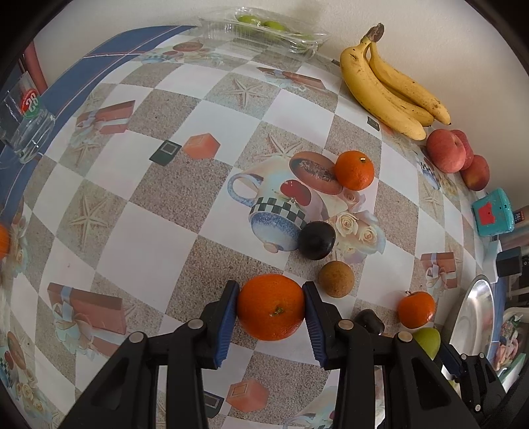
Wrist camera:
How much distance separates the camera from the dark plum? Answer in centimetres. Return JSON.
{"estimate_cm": 13.0}
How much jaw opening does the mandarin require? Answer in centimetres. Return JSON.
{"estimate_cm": 3.5}
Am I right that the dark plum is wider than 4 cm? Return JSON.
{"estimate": false}
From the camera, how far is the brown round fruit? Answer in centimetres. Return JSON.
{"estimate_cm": 12.6}
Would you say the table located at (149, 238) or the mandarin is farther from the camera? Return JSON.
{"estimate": "table"}
